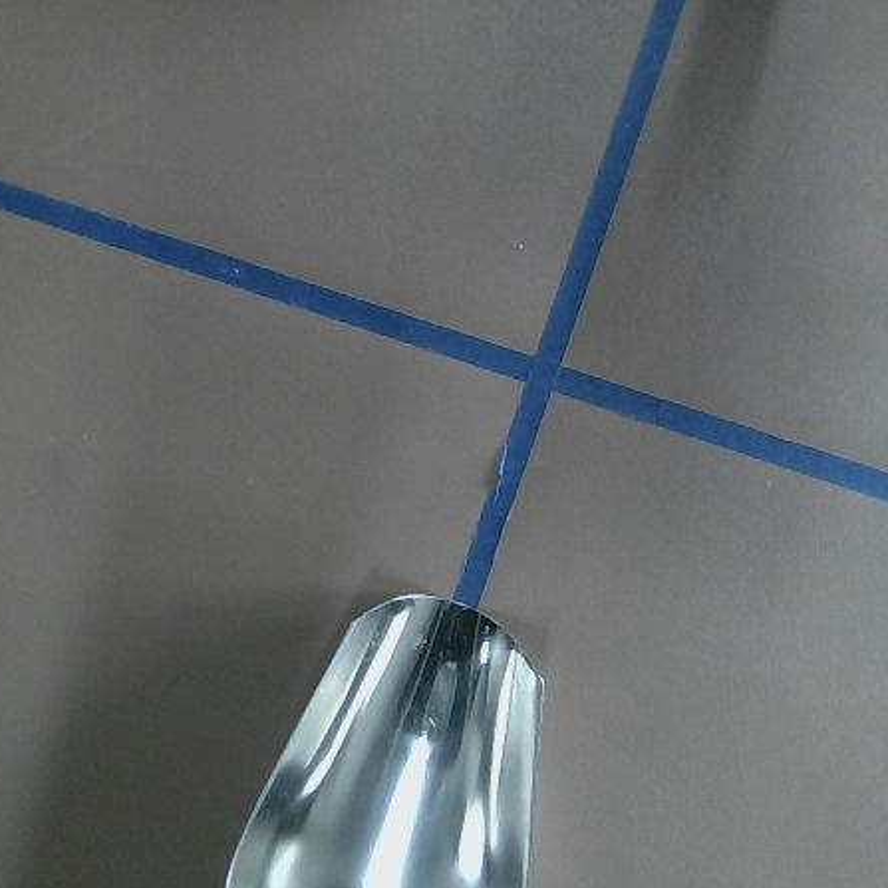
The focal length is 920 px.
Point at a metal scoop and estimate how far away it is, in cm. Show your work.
Position in the image: (386, 839)
Opposite edges: (275, 770), (532, 791)
Size in pixels = √((532 - 275)² + (791 - 770)²) = 258 px
True size ≈ 9.0 cm
Depth = focal length · true size / size in pixels = 920 · 9.0 / 258 = 32.1 cm
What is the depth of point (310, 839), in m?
0.307
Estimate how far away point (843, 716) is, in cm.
33.4
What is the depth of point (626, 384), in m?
0.334
